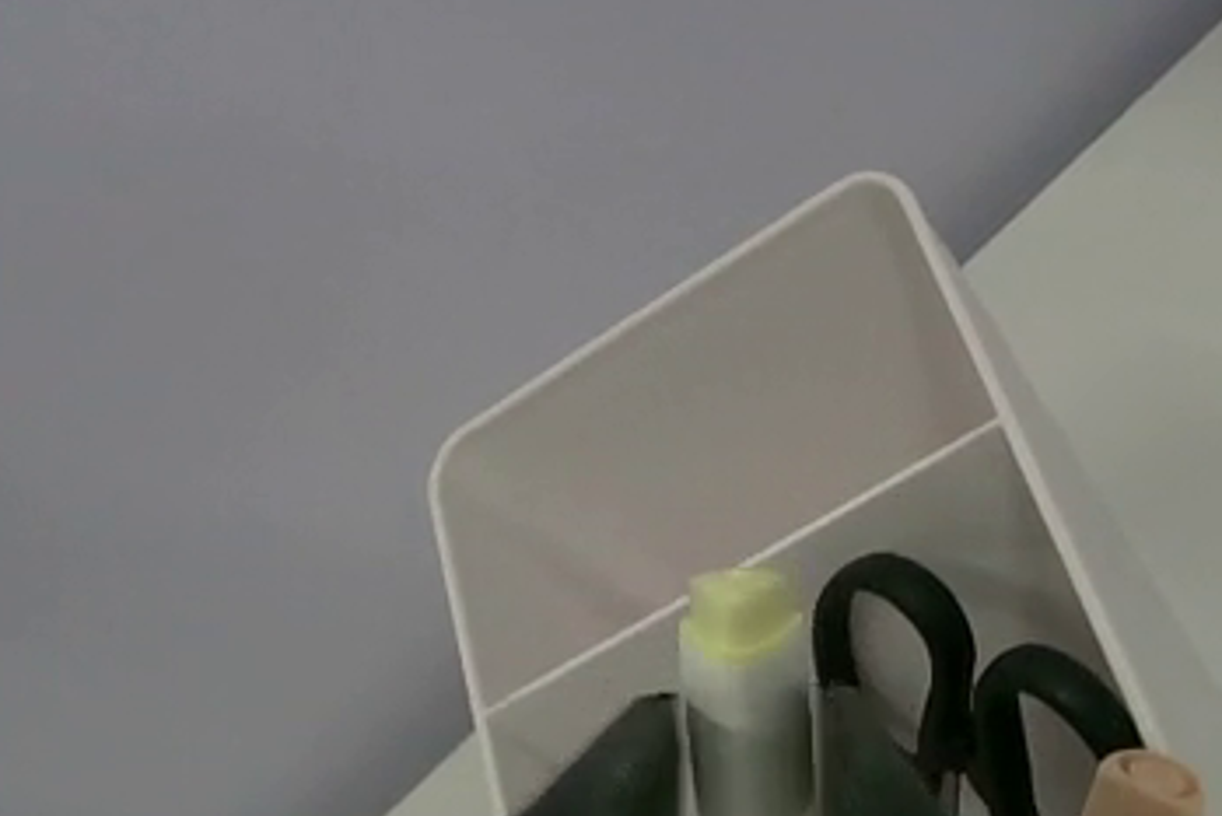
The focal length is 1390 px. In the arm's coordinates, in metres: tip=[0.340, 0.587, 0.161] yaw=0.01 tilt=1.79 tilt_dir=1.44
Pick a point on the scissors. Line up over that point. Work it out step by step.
Scissors: pixel (971, 733)
Where the gripper would land: (745, 728)
Offset right in the picture ≈ 0.010 m
Offset up in the picture ≈ 0.026 m
Picture right, in the arm's axes = (cos(yaw), sin(yaw)) = (cos(0.01), sin(0.01)) = (1.000, 0.010)
Picture up, in the arm's axes = (-sin(yaw), cos(yaw)) = (-0.010, 1.000)
Move = offset right * picture right + offset up * picture up = 0.010 * (1.000, 0.010) + 0.026 * (-0.010, 1.000) = (0.010, 0.026) m
Target = tip + move = (0.340, 0.587) + (0.010, 0.026) = (0.350, 0.613) m
Length of the move = sqrt(0.010^2 + 0.026^2) = 0.028 m
Lined up already (within 0.02 m)? 0.028 >= 0.02, so no
